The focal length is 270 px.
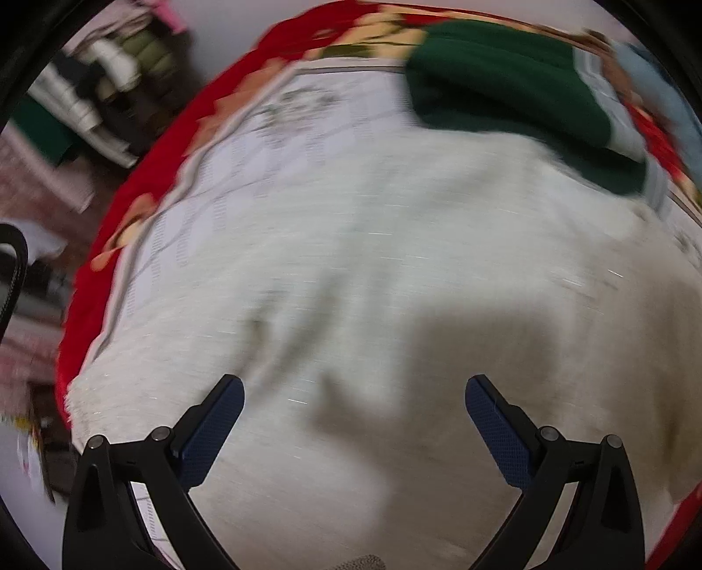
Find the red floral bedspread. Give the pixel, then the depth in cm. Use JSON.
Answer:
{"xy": [145, 184], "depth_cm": 32.7}

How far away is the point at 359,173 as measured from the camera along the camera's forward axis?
236mm

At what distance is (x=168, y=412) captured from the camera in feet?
0.654

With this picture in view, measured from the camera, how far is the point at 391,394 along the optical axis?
0.174 m

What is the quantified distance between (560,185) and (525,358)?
7.20 inches

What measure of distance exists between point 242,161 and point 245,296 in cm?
19.2

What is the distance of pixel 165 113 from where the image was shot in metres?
1.035

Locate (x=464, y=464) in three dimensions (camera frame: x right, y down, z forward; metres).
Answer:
(0.078, 0.118, 0.148)

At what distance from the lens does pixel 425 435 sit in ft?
0.528

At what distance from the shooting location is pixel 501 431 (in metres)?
0.075

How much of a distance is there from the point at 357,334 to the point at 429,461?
0.351 feet

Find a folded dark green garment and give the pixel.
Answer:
[504,88]

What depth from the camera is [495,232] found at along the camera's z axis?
191 millimetres

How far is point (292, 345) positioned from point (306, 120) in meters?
0.284

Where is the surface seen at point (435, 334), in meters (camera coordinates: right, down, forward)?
(0.058, 0.027, 0.180)

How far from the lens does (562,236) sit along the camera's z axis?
178 mm

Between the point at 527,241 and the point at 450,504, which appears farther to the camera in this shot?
the point at 527,241

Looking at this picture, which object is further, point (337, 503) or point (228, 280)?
point (228, 280)

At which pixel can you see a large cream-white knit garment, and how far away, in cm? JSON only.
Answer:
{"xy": [395, 285], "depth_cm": 19.5}

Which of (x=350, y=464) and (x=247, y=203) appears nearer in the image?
(x=350, y=464)
